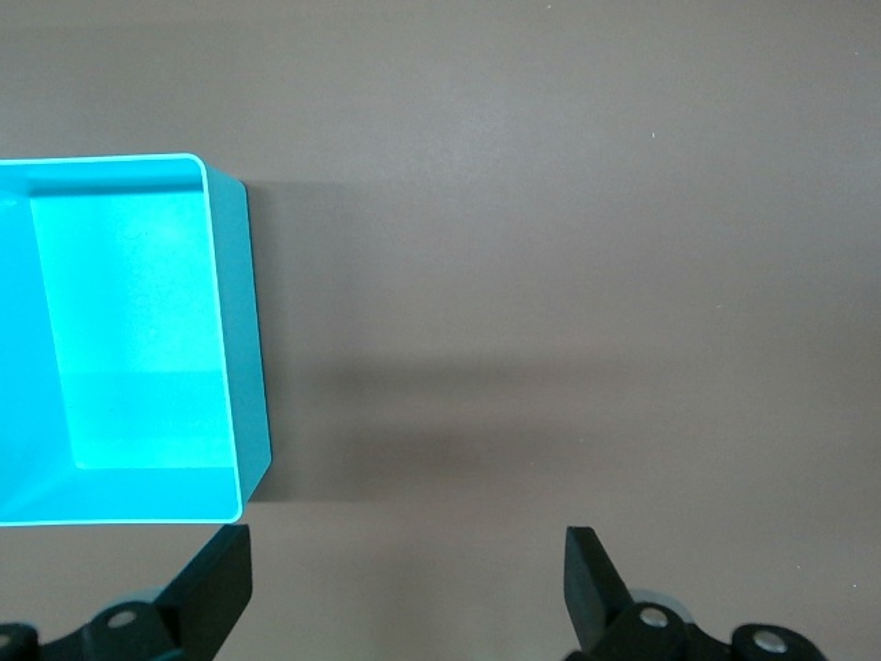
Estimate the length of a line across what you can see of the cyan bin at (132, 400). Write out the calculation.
Actual size ≈ 32.2 cm
Edges: (130, 156), (135, 522)
Size in pixels = sqrt((135 - 130)^2 + (522 - 156)^2) = 366 px
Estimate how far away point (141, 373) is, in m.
0.56
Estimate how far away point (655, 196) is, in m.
0.51
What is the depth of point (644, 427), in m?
0.56
